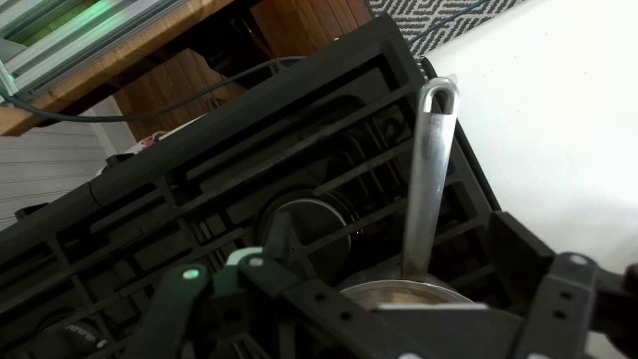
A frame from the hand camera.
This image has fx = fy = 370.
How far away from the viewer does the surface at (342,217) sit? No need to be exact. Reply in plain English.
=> Roughly 43cm from the viewpoint.
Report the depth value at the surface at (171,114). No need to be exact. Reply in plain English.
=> About 138cm from the camera.
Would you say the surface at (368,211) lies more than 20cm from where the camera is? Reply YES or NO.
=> YES
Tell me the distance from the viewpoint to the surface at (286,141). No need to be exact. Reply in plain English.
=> The camera is 43cm from the surface at (286,141).
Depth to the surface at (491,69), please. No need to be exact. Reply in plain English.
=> Its depth is about 40cm.
